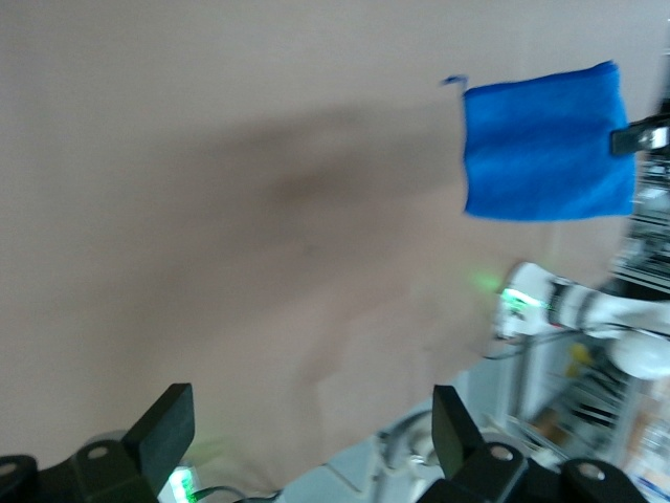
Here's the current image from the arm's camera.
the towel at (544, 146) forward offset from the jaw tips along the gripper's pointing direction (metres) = 0.27
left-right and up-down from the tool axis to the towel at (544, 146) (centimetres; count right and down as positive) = (+22, -15)
